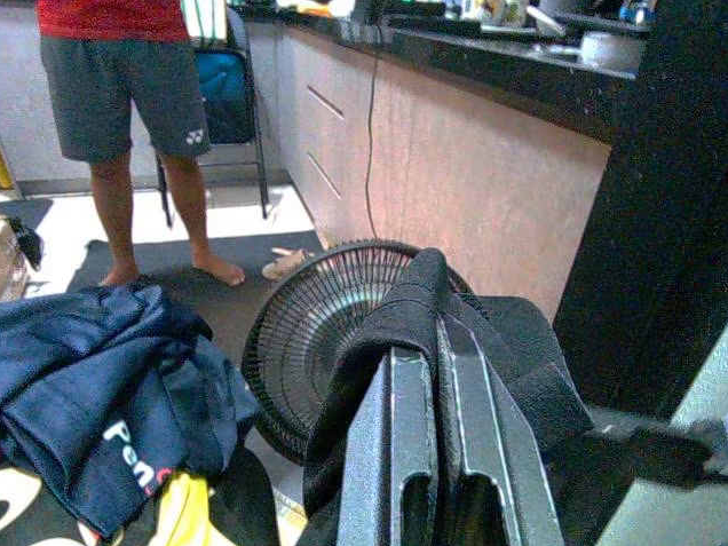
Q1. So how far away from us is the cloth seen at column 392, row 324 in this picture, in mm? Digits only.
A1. 90

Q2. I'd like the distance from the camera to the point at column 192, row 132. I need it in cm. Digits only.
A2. 121.3

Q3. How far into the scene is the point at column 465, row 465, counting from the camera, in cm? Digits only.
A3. 6.1

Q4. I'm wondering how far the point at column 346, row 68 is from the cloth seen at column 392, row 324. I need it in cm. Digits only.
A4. 123.5

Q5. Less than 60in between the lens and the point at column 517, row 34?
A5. yes

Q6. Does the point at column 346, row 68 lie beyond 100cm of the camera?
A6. yes

